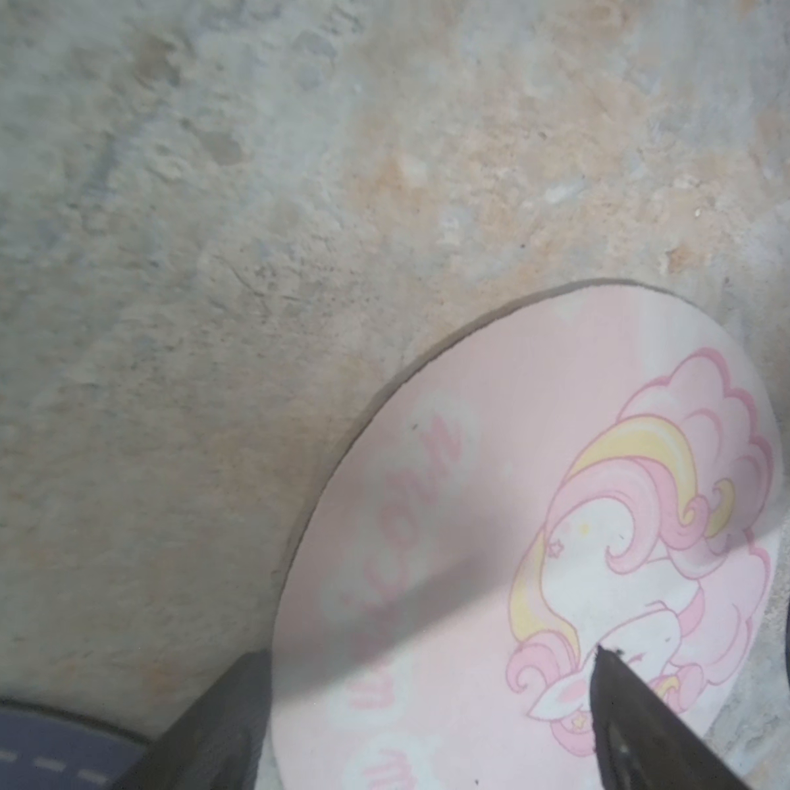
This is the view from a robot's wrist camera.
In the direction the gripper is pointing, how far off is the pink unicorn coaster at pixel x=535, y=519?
Estimated 3 cm.
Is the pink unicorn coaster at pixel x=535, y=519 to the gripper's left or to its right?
Right, I think.
